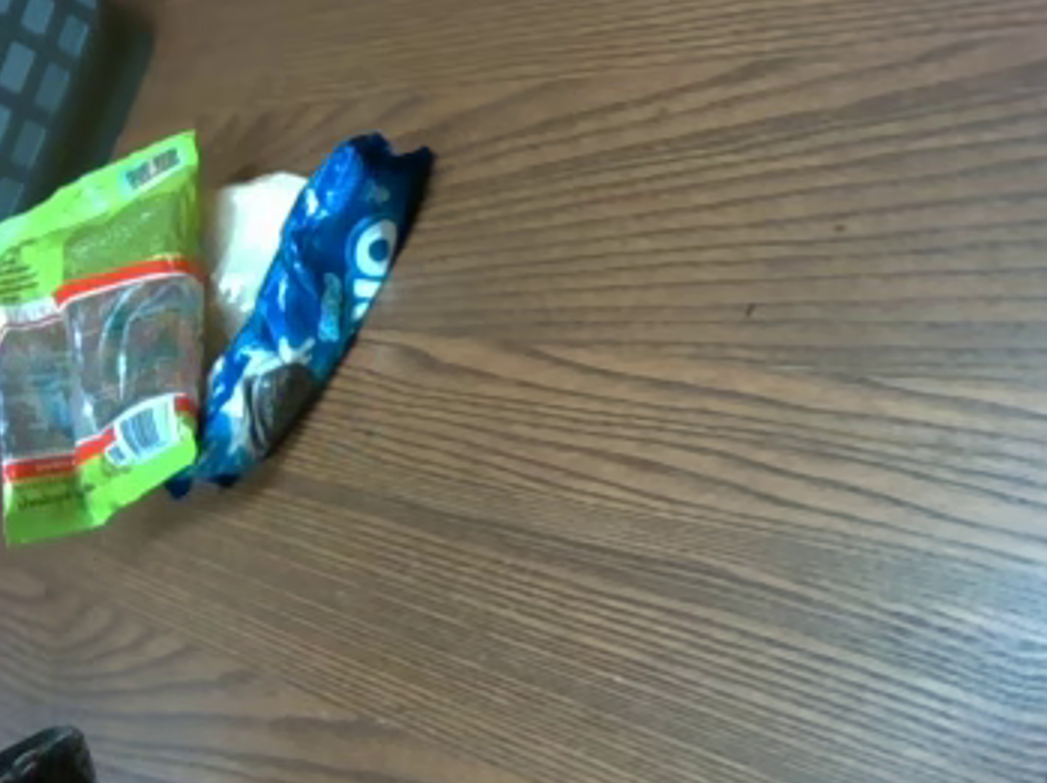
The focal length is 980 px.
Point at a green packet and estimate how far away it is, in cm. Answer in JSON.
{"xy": [88, 292], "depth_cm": 46.2}
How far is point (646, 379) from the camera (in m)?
0.368
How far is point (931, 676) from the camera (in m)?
0.289
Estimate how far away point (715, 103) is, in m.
0.381
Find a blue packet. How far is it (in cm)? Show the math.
Position in the image: (349, 217)
Edge pixels: (219, 481), (387, 146)
Size in the image = sqrt((387 - 219)^2 + (481 - 146)^2) = 375 px
Physical size: about 17.1 cm
Distance from the camera = focal length * physical size / size in the image = 980 * 17.1 / 375 = 44.7 cm
